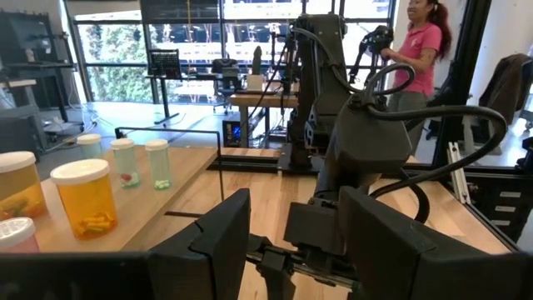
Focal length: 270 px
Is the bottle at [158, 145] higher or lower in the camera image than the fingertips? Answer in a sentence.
In the camera image, the bottle at [158, 145] appears higher than the fingertips.
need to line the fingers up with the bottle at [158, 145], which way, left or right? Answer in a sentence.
To grasp the bottle at [158, 145], the jaws have to slide left.
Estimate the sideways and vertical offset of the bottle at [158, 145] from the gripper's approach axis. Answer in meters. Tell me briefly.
Go 0.148 meters left and 0.050 meters down.
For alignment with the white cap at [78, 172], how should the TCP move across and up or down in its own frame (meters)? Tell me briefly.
The gripper should go 0.181 meters left and 0.042 meters down.
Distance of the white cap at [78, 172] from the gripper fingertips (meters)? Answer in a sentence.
The white cap at [78, 172] is located 0.222 meters from the end effector's fingertips.
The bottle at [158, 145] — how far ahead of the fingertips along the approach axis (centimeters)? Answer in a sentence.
The fingertips would draw even with the bottle at [158, 145] after a forward move of 22.0 centimeters.
